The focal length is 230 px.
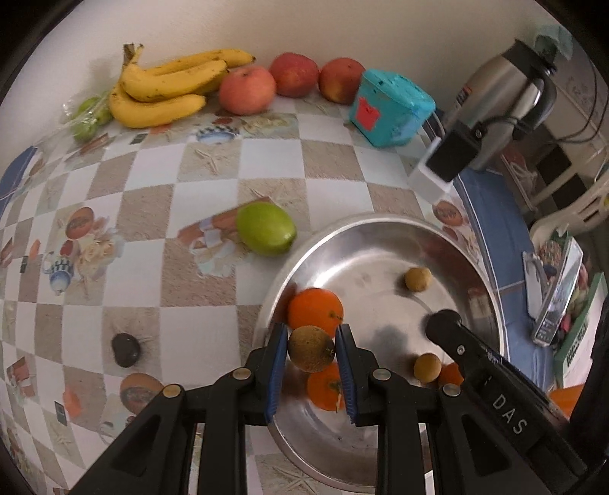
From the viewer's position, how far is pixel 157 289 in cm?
16.3

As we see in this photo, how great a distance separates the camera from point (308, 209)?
0.690 feet

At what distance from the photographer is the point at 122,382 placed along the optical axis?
13.1 cm

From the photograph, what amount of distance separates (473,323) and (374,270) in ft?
0.409

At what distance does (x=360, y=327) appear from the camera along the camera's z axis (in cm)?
18.4

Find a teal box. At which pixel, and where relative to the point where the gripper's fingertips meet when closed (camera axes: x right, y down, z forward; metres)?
[390,109], offset (0.091, -0.211, 0.073)

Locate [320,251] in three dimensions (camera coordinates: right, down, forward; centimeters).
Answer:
(0.8, -1.2, 16.9)

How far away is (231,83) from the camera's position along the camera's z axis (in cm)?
19.9

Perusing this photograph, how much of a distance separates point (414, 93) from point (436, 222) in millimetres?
157

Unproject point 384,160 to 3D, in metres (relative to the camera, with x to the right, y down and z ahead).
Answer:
(0.093, -0.132, 0.255)

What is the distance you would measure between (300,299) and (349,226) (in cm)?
6.7

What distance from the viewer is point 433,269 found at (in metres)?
0.207

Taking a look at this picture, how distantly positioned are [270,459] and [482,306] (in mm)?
238

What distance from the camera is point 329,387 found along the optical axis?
13.6 cm

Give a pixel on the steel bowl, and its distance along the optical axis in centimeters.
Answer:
[381,236], 19.3 centimeters

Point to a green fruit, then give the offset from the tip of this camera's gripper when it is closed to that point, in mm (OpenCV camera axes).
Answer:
(265, 227), offset (-30, -63, 31)

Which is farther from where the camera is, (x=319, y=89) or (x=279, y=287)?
(x=319, y=89)

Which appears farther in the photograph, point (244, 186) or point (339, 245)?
point (244, 186)

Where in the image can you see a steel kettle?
(502, 99)

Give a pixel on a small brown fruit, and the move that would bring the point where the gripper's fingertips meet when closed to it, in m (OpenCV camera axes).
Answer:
(311,347), offset (0.002, 0.005, -0.018)

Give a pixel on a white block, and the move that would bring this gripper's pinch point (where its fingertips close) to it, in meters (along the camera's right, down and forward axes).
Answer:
(432,183), offset (0.141, -0.130, 0.095)

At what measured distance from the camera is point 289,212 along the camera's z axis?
0.206 meters

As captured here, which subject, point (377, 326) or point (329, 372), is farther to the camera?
point (377, 326)
